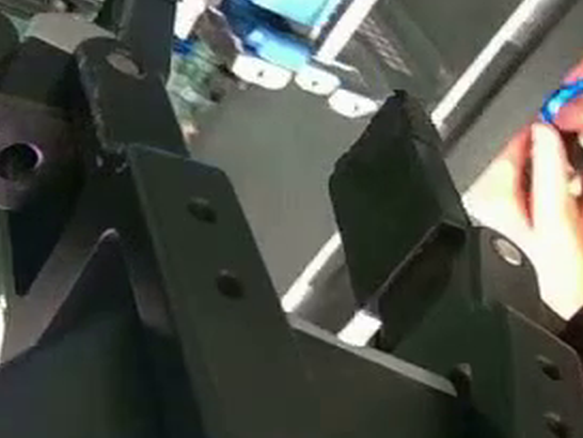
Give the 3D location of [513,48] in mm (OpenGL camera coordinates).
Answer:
(65, 50, -251)

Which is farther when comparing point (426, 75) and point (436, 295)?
point (426, 75)

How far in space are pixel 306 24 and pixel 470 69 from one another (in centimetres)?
5.3

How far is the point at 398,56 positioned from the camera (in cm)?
29.8

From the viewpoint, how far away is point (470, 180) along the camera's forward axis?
27.6 cm

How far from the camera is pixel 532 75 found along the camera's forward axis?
9.98 inches

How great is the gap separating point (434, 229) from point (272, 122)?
24.7cm

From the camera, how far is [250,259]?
0.273 feet

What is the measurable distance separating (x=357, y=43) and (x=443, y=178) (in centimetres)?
15.8

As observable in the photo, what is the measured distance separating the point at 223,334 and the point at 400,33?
255mm

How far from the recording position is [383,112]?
150mm

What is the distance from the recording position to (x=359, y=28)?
0.300 meters

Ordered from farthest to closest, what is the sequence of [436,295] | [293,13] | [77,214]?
[293,13] > [436,295] > [77,214]

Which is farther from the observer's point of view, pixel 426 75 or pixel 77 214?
pixel 426 75

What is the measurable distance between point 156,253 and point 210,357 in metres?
0.012

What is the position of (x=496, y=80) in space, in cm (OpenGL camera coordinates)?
(6.1, 4.2, -25.6)

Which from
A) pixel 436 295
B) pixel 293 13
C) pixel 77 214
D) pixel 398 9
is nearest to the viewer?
pixel 77 214

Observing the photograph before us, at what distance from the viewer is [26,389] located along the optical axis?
0.223 feet

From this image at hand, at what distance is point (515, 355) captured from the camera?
0.093 metres

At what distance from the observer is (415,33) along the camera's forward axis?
304mm

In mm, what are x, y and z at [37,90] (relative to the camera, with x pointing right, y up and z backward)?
(-34, 17, -109)

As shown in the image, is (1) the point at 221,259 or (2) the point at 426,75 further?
(2) the point at 426,75
